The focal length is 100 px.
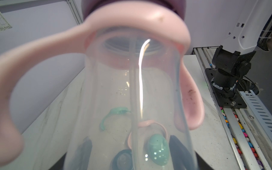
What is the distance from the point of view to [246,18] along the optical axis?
243 mm

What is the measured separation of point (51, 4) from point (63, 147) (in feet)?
2.120

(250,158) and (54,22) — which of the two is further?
(54,22)

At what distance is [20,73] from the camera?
0.047 m

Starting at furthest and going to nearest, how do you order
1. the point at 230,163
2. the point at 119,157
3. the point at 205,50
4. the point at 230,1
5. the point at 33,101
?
the point at 205,50
the point at 230,1
the point at 33,101
the point at 230,163
the point at 119,157

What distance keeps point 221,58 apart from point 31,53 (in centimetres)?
42.5

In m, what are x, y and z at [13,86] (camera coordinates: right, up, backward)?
(-0.073, -0.001, -0.057)

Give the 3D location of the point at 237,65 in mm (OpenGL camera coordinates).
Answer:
(291, 54, -300)

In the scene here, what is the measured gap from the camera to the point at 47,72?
1.648 feet

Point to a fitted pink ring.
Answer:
(130, 20)

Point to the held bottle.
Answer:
(130, 103)

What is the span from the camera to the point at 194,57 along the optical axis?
22.68 inches

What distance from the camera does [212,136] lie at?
29.8 centimetres

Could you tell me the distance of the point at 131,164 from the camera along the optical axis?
7.78 inches

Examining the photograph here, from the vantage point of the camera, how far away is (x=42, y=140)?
0.358m

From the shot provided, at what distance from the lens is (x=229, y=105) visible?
34.8 centimetres

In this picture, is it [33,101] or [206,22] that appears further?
[206,22]

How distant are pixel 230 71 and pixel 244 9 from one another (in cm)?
14.9

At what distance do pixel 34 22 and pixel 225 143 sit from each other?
2.722 feet
